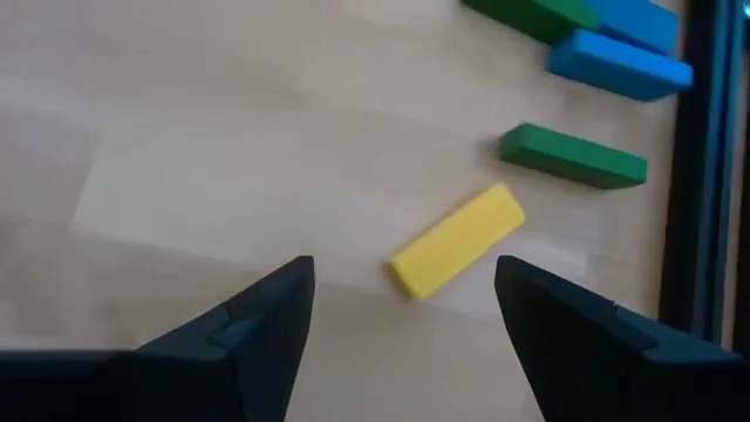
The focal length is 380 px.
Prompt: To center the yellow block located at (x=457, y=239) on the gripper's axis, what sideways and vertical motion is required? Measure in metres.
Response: 0.032 m right, 0.027 m down

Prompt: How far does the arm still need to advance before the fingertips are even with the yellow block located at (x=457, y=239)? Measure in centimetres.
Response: ~8.0 cm

